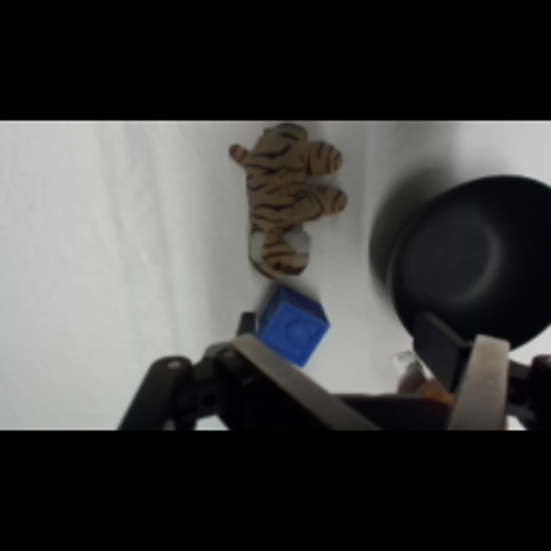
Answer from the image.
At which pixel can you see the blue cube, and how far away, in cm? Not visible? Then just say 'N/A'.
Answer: (x=293, y=325), 28.8 cm
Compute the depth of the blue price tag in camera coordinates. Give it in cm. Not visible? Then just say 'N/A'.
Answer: N/A
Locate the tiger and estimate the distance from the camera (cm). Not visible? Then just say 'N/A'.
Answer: (x=286, y=198), 24.7 cm
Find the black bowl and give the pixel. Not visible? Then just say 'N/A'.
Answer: (x=480, y=264)
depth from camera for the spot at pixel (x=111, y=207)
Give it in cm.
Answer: 30.5 cm.
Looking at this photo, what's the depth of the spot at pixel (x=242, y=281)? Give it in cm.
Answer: 32.9 cm.
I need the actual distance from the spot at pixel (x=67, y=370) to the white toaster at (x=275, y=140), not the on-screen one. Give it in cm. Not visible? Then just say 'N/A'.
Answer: N/A
